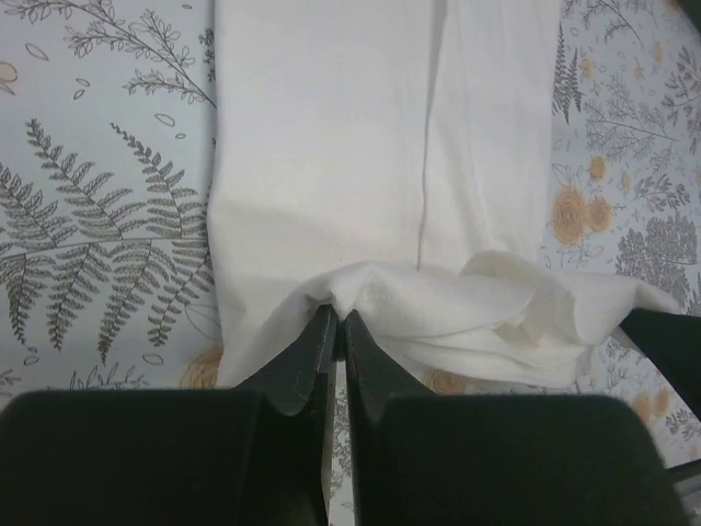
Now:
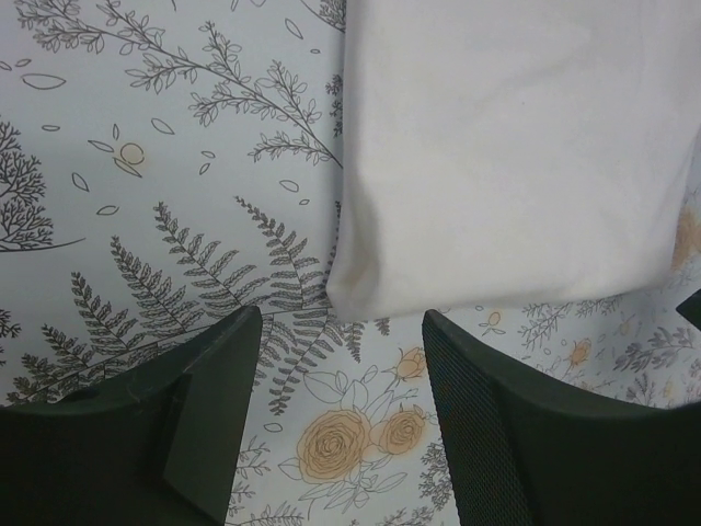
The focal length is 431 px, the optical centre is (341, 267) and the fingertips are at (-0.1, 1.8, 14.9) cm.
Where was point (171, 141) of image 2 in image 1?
[45, 66]
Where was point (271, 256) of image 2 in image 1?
[147, 183]
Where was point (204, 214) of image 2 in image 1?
[78, 135]
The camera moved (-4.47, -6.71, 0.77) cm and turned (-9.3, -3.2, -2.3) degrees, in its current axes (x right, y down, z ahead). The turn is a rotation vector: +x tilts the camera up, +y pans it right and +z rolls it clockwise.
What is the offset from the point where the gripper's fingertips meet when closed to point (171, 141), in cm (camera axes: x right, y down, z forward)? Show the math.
Same point in image 1: (45, 66)
Lens distortion: small
Corrected for the turn = (45, 66) rotated by (9.3, 3.2, 2.3) degrees = (63, -30)
Shift in y = -30 - 141 = -171 px
Pixels from centre = -30 - 267 = -297 px
Depth = (focal length × move down - pixels from centre × move ahead) / shift = (431 × (-6.71) - (-297) × 0.77) / (-171) = (-2892.01 - (-228.69)) / (-171) = -2663.32 / (-171) = 15.6 cm
Right of the camera = (x - centre x) × depth / focal length = (171 - 341) × 15.6 / 431 = -6.2 cm
Down from the camera = (y - centre y) × depth / focal length = (141 - 267) × 15.6 / 431 = -4.6 cm
Offset = (right, down, depth) - fingertips = (-6.2, -4.6, 15.6) - (-0.1, 1.8, 14.9) = (-6.1, -6.4, 0.7) cm
Would the fingertips close on that exact spot? no
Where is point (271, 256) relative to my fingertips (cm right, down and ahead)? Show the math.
Same point in image 1: (147, 183)
Lens distortion: small
Corrected for the turn = (147, 183) rotated by (9.3, 3.2, 2.3) degrees = (172, 103)
Shift in y = 103 - 256 = -153 px
Pixels from centre = 103 - 267 = -164 px
Depth = (focal length × move down - pixels from centre × move ahead) / shift = (431 × (-6.71) - (-164) × 0.77) / (-153) = (-2892.01 - (-126.28)) / (-153) = -2765.73 / (-153) = 18.1 cm
Right of the camera = (x - centre x) × depth / focal length = (271 - 341) × 18.1 / 431 = -2.9 cm
Down from the camera = (y - centre y) × depth / focal length = (256 - 267) × 18.1 / 431 = -0.5 cm
Offset = (right, down, depth) - fingertips = (-2.9, -0.5, 18.1) - (-0.1, 1.8, 14.9) = (-2.8, -2.3, 3.2) cm
Would the fingertips close on that exact spot? no
